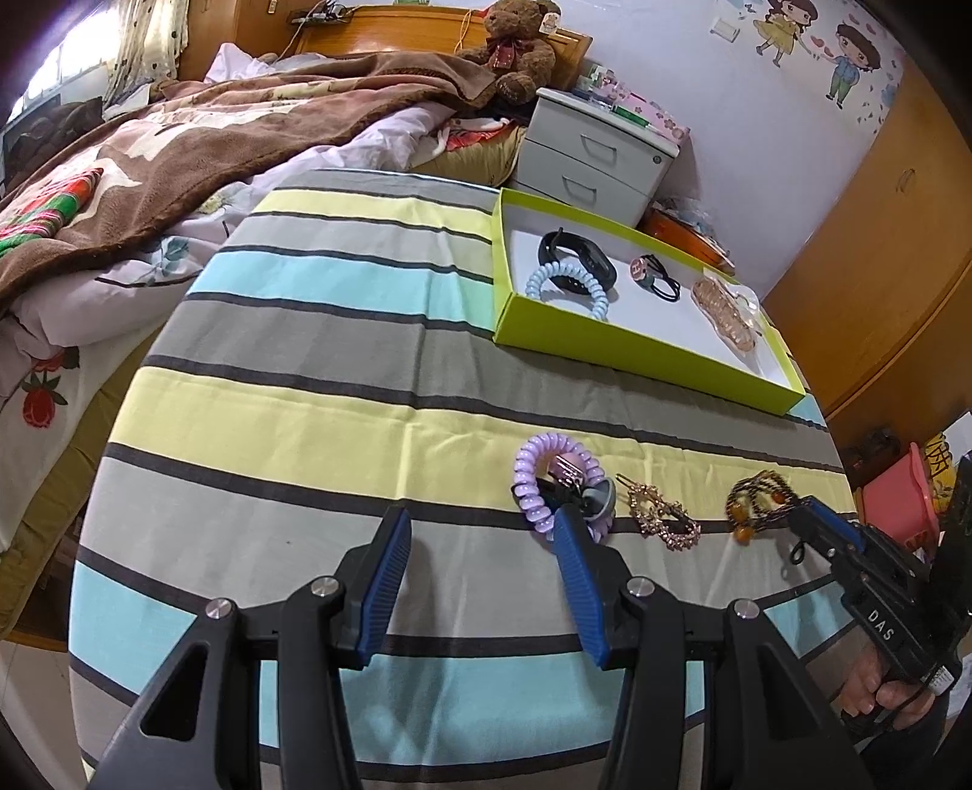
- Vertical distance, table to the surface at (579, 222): 2.2cm
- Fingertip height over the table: 1.5cm
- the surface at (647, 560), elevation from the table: 0.0cm
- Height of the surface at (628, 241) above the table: 2.1cm
